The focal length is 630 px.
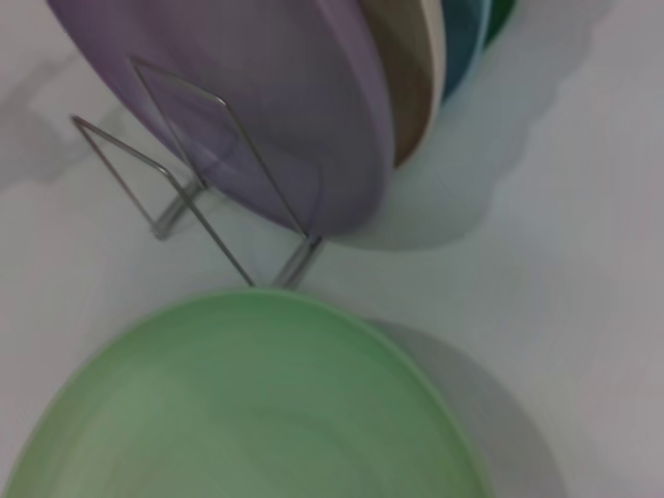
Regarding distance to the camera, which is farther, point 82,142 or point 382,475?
point 82,142

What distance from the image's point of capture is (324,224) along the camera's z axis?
291mm

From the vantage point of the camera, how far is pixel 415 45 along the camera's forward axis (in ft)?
0.727

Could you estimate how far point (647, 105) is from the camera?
1.031ft

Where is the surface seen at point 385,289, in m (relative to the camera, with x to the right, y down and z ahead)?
(0.022, 0.019, 0.295)

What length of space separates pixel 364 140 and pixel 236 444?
0.139 metres

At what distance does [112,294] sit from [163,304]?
0.099 ft

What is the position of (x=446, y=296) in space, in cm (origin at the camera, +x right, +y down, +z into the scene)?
(4.9, 2.1, 28.7)

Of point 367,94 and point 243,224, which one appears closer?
point 367,94

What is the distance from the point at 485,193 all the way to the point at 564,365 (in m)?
0.092

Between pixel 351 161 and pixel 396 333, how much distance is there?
0.082 metres

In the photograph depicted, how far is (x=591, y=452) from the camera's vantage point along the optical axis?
24.3cm

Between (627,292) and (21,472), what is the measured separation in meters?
0.266

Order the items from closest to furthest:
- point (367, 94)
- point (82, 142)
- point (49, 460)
point (367, 94) → point (49, 460) → point (82, 142)

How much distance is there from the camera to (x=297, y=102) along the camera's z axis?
0.262 meters

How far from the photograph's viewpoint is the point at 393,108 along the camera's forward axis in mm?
254

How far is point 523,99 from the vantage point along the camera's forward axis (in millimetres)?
332

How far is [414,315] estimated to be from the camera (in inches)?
11.25

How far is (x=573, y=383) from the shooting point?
0.845ft

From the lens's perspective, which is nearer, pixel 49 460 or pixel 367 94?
pixel 367 94

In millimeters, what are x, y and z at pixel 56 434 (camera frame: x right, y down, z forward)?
(-122, 79, 273)

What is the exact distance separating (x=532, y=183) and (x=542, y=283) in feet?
0.178

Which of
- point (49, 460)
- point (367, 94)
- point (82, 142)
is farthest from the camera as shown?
point (82, 142)
